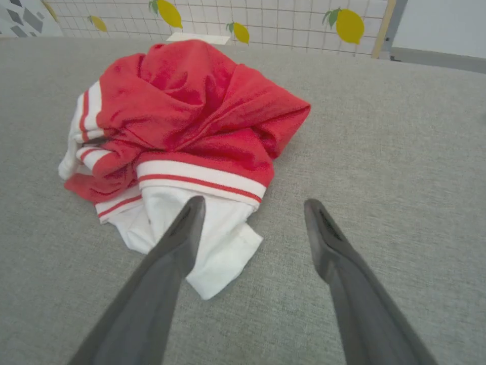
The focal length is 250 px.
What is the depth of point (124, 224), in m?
0.182
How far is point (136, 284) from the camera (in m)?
0.067
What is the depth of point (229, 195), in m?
0.158
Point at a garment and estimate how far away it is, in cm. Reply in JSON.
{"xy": [195, 112], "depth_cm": 15.2}
